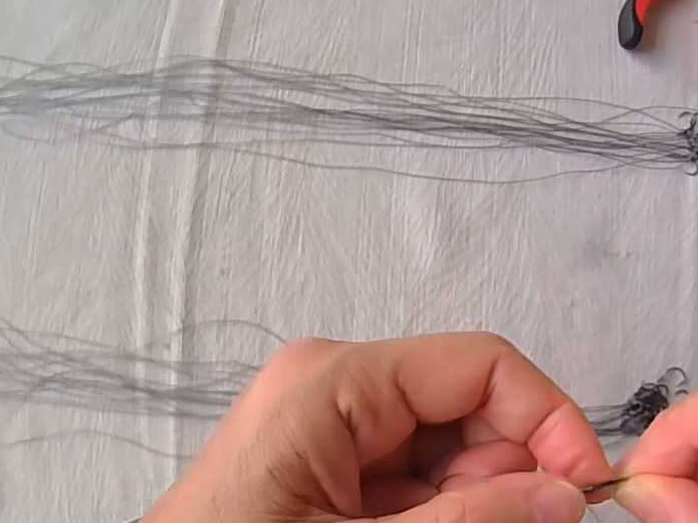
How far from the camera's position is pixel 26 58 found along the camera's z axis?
0.294 m

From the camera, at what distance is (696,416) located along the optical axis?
110 mm

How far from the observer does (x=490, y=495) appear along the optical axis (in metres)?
0.109

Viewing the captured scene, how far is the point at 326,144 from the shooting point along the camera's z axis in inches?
10.86

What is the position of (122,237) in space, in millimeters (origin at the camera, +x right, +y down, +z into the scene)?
(-106, -15, 276)

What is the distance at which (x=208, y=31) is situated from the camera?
28.8cm

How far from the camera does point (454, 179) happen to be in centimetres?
26.9

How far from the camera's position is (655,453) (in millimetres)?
114

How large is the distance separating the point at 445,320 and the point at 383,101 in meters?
0.104

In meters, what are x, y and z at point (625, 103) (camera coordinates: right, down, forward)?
(0.128, -0.082, 0.272)

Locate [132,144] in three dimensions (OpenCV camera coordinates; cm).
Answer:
(-10.5, -5.9, 28.2)

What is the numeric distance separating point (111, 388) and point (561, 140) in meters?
0.233

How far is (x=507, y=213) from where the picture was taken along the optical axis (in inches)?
10.50

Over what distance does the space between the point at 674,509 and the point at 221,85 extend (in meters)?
0.256

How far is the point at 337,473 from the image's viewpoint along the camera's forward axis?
116 mm
